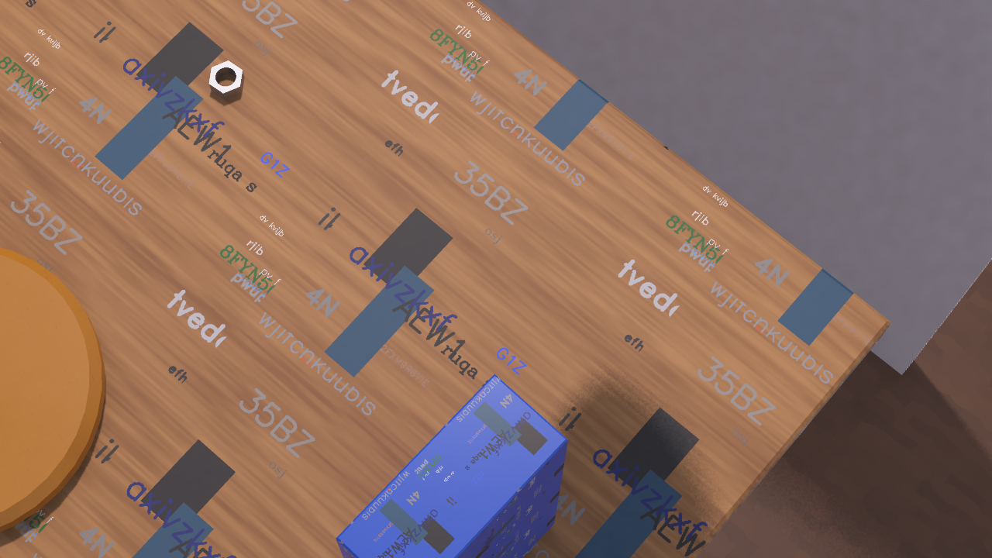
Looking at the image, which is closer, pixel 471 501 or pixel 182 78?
pixel 471 501

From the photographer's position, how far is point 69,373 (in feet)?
2.919

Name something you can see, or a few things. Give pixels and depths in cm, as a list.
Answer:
- nut (222, 71): 95.6 cm

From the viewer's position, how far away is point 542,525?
853mm

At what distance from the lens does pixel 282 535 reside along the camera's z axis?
2.896ft

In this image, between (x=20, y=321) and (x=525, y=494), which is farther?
(x=20, y=321)

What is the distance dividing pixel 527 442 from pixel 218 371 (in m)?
0.236

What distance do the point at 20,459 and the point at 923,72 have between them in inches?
29.46

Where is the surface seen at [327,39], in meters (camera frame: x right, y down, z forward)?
(-0.088, -0.125, 0.967)

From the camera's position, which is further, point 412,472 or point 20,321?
point 20,321

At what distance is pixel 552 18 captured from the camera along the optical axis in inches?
68.88

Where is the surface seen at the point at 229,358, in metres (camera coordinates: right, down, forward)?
(-0.131, 0.039, 0.911)

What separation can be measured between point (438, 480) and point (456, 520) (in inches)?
0.67

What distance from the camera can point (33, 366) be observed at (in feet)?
2.922

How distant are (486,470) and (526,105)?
11.24 inches

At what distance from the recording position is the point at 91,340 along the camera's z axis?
89.8 centimetres

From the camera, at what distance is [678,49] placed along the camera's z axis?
5.271 feet

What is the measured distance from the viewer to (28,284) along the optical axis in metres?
0.904
